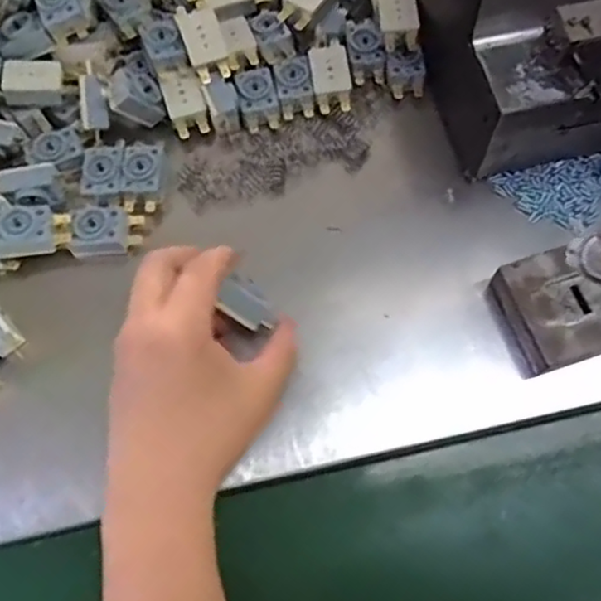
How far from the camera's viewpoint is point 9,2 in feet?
1.42

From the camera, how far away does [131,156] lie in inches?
17.31

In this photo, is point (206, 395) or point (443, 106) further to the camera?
point (443, 106)

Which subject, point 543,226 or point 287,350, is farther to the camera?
point 543,226

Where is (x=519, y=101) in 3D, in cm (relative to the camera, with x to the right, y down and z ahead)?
(12.8, -11.6, 37.3)

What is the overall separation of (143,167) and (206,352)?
167 millimetres

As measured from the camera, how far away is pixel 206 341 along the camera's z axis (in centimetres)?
33.3

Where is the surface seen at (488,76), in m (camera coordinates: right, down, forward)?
(0.111, -0.132, 0.377)

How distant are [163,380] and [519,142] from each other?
0.856ft

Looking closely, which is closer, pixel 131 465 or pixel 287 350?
pixel 131 465

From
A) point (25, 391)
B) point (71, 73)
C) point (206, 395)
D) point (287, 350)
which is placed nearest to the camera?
point (206, 395)

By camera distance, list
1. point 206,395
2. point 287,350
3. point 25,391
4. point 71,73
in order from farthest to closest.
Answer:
point 71,73, point 25,391, point 287,350, point 206,395

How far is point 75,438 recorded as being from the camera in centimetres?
42.6

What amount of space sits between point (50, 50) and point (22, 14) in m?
0.03

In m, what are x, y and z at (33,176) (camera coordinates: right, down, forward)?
(-0.179, -0.083, 0.432)

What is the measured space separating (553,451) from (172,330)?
241 millimetres

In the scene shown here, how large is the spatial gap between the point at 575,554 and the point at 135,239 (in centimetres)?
32.6

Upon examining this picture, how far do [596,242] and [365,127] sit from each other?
0.19 meters

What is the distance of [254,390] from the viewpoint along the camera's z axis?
0.36 m

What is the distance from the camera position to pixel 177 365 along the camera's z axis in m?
0.33

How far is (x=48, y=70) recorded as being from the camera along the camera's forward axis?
442mm

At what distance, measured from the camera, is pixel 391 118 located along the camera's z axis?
1.533ft

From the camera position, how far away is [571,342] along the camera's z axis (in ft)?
1.23
